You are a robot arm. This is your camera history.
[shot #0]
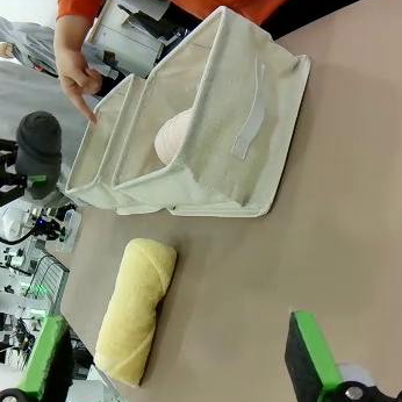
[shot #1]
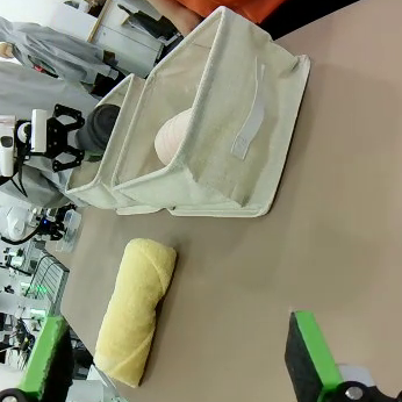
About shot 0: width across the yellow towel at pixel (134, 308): 77 millimetres
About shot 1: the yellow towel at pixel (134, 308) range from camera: 598 millimetres
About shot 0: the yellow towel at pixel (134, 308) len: 214 millimetres
